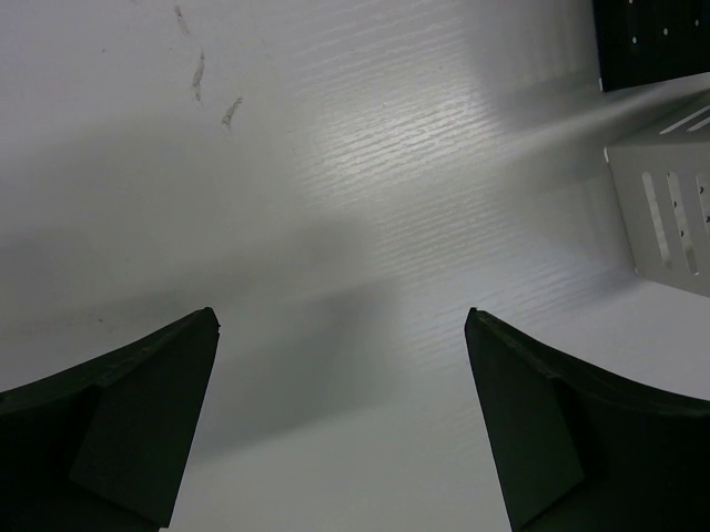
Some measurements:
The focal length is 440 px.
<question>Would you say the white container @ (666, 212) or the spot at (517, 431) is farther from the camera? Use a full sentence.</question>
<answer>In terms of distance to the camera, between the white container @ (666, 212) and the spot at (517, 431) the larger belongs to the white container @ (666, 212).</answer>
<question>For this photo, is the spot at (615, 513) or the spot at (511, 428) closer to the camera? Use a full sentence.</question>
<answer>In this photo, of the spot at (615, 513) and the spot at (511, 428), the one closer to the camera is the spot at (615, 513).</answer>
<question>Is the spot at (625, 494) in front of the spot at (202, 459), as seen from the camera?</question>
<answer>Yes.</answer>
